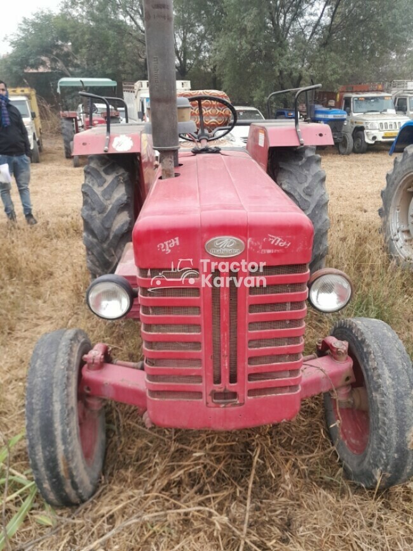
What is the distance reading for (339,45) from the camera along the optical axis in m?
15.5

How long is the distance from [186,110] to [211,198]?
1.03m

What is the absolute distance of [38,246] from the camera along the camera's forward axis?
4.86 metres

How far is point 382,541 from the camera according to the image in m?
1.86

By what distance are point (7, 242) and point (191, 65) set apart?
1828cm

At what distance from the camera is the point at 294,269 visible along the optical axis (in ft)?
5.74

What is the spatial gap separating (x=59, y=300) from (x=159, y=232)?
7.84 ft

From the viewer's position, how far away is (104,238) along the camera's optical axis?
9.98ft

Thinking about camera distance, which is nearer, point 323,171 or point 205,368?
point 205,368

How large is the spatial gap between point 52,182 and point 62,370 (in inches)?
349

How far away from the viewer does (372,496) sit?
2.05 metres

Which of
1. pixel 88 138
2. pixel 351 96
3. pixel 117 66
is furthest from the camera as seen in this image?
pixel 117 66

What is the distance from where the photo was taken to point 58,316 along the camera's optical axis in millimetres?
3553

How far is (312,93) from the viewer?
16.2 m

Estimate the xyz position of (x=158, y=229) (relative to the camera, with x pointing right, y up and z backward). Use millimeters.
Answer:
(-174, 168, -1657)

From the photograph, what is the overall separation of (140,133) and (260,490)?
92.0 inches

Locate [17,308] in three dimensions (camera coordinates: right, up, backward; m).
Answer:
(-1.50, -0.26, -3.63)

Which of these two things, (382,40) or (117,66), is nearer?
(382,40)

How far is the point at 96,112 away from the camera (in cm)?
1346

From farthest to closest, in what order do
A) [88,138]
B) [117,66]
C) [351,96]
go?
[117,66] → [351,96] → [88,138]

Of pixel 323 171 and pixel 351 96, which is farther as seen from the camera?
pixel 351 96

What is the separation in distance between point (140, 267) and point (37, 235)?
3915 mm

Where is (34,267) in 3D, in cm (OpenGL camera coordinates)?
(-158, 7, -422)
